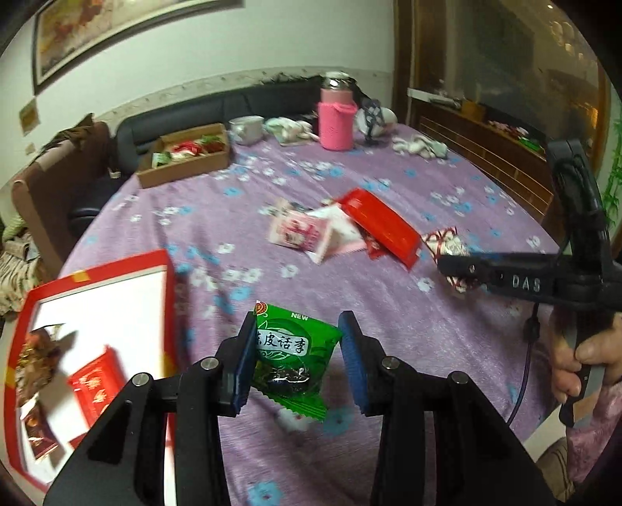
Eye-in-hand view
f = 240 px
I'd like to know the distance between the spot at (345, 454) and the spot at (472, 172). In centimetres, please.
About 57.0 centimetres, straight-line.
camera-to-spot at (472, 172) minus camera-to-spot at (345, 454) (centimetres)?
I'd say 30.0 centimetres.
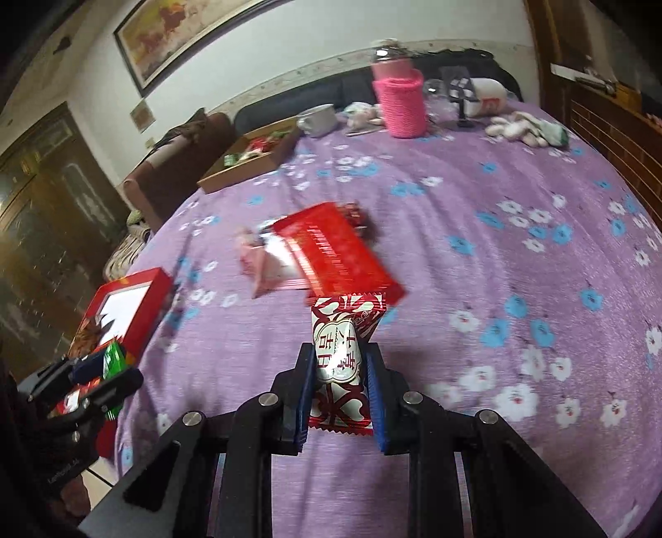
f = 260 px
I'd like to know the distance between the spot at (449, 477) and the spot at (201, 207). In centimetres, please.
About 54.2 centimetres, straight-line.
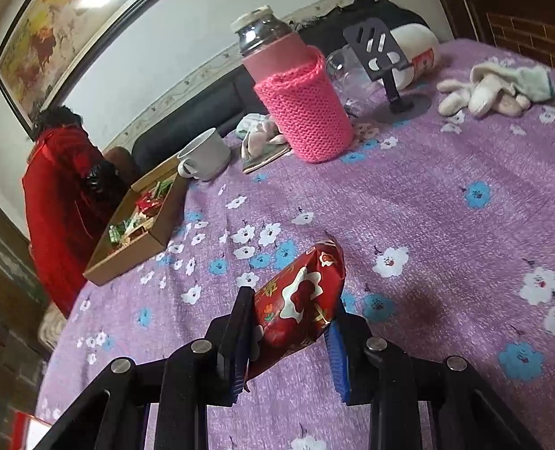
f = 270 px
I'd like to know the distance between the spot at (252, 21) and the spot at (144, 105). In centimetres, please.
About 165.6 centimetres, straight-line.
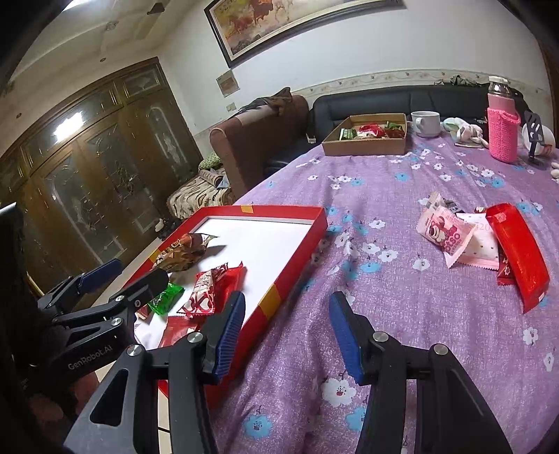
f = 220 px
I'd like to know the distance between the spot at (438, 274) and the spot at (135, 151). In centimetres, please.
About 329.0 centimetres, straight-line.
